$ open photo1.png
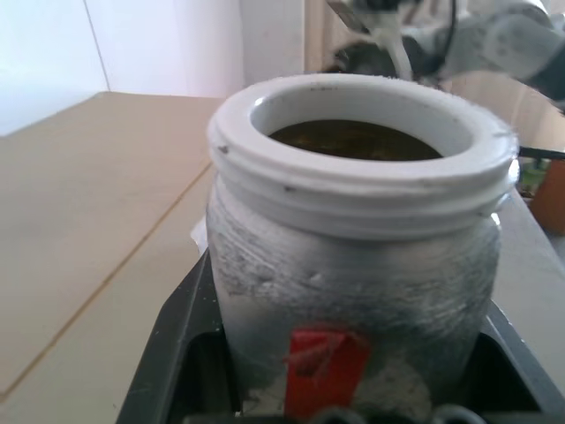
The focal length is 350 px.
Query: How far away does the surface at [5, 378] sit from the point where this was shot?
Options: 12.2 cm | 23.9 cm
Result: 23.9 cm
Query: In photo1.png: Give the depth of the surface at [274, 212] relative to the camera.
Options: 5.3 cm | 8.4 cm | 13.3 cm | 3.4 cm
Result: 5.3 cm
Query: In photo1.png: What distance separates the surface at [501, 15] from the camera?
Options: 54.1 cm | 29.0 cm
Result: 29.0 cm
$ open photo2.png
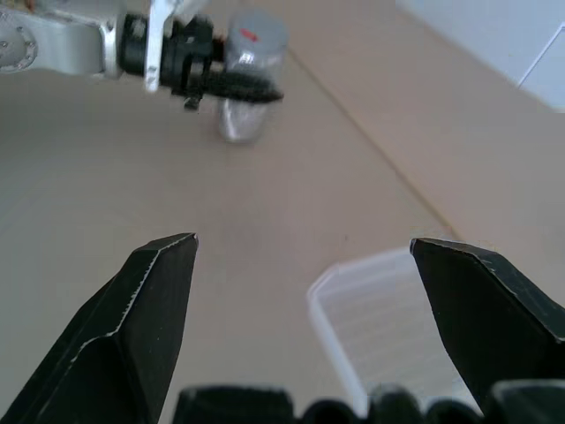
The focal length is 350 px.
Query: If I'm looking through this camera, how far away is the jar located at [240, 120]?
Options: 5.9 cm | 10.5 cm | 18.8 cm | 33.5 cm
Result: 33.5 cm
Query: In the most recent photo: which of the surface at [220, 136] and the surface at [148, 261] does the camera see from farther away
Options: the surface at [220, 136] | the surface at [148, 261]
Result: the surface at [220, 136]
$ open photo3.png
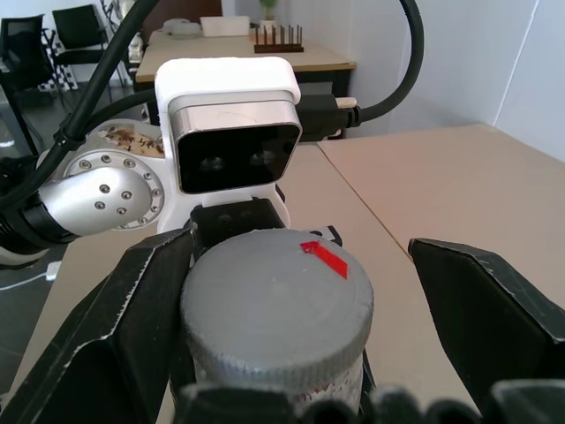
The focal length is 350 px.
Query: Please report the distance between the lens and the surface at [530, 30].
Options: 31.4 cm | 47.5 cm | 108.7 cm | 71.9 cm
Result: 71.9 cm
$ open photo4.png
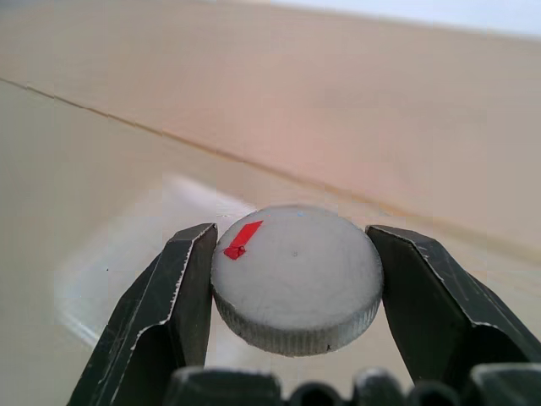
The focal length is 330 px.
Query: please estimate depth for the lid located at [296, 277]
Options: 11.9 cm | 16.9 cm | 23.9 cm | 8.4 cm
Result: 8.4 cm
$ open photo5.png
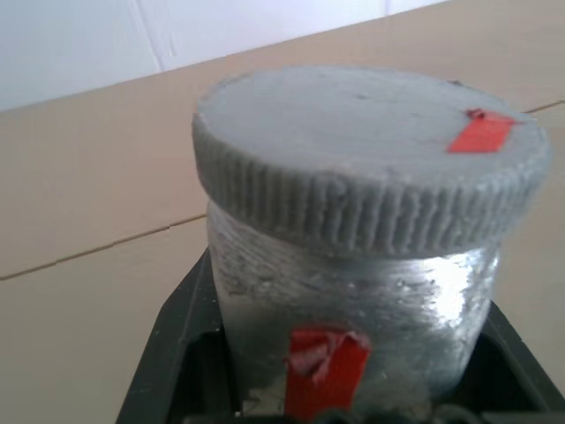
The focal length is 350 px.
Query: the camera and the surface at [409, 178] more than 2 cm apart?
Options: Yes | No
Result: Yes
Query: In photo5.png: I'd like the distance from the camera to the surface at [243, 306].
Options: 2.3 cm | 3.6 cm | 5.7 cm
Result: 5.7 cm
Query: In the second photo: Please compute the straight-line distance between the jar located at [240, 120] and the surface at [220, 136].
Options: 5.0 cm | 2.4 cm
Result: 5.0 cm
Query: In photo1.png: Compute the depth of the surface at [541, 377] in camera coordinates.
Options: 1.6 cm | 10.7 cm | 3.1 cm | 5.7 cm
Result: 5.7 cm
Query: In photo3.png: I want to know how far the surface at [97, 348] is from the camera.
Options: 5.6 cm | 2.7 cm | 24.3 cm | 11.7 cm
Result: 5.6 cm
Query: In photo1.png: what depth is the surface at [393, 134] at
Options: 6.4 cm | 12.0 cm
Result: 6.4 cm
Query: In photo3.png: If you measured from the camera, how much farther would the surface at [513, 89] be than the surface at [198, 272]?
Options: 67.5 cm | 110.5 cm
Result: 67.5 cm
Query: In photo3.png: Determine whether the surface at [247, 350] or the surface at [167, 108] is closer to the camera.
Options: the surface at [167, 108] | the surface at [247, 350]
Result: the surface at [247, 350]
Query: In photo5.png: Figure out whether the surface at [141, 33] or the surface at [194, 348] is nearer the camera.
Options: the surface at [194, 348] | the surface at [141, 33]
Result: the surface at [194, 348]
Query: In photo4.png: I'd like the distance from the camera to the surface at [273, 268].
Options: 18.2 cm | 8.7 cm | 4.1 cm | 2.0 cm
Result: 8.7 cm
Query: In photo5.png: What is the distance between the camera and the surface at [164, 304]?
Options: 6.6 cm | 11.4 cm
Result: 6.6 cm
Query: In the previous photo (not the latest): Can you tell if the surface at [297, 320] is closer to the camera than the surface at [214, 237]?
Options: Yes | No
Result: Yes
